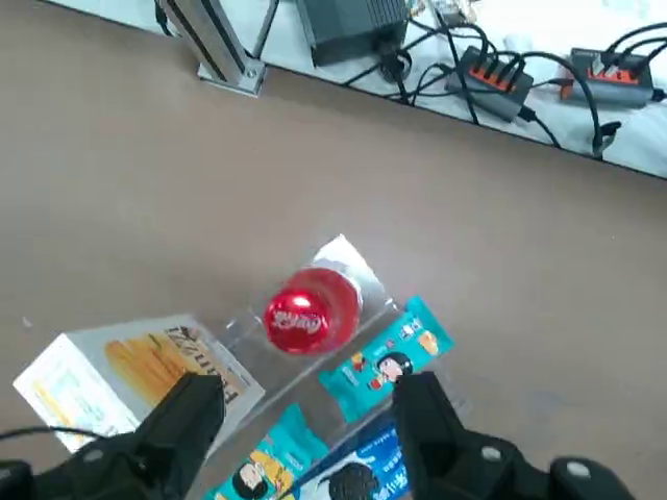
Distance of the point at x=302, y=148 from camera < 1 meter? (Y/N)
Y
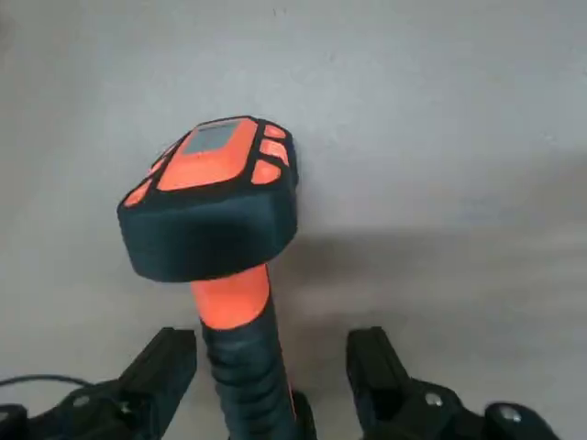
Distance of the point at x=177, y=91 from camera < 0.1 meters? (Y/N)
N
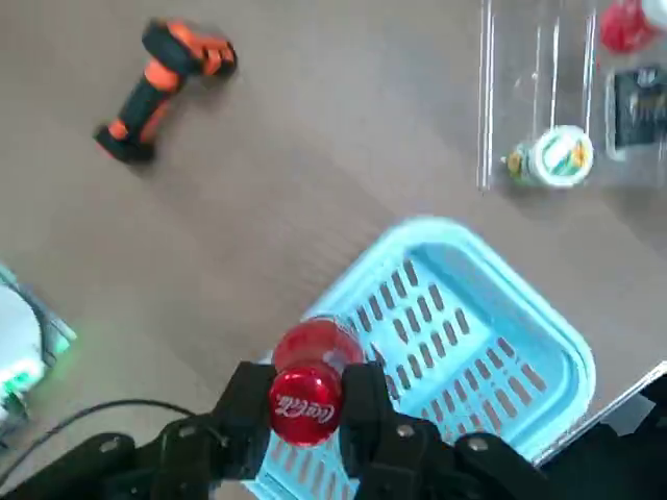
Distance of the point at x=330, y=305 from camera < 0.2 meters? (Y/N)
N
